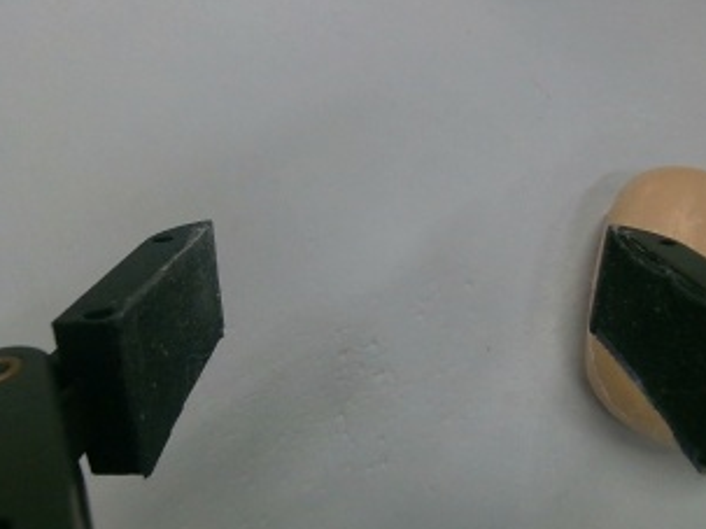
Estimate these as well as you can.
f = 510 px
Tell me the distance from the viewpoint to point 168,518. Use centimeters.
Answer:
The depth of point 168,518 is 12.8 centimeters.
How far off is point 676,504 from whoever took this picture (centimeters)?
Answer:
Point 676,504 lies at roughly 13.6 centimeters from the camera.
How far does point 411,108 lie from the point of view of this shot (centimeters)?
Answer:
Point 411,108 sits 19.4 centimeters from the camera.
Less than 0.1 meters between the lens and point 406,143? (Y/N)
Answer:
N
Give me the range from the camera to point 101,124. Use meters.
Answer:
The distance between the lens and point 101,124 is 0.181 meters.
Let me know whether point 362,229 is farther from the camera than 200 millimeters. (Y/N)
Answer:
N
